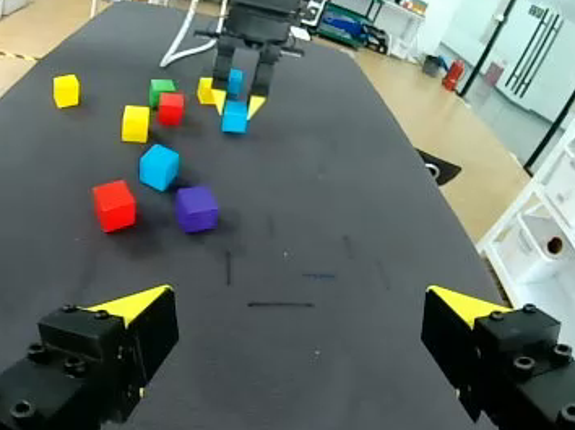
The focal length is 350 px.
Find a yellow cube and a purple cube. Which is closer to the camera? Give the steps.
Yellow cube: pixel (65, 85), depth ~ 34.5 cm
Purple cube: pixel (195, 203), depth ~ 28.8 cm
Comparison: 28.8 < 34.5
Answer: purple cube
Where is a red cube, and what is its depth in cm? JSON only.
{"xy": [112, 198], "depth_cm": 25.3}
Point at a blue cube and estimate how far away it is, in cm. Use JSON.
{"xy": [159, 166], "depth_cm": 30.8}
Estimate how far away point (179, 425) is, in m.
0.166
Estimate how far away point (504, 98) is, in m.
3.630
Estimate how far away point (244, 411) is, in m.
0.191
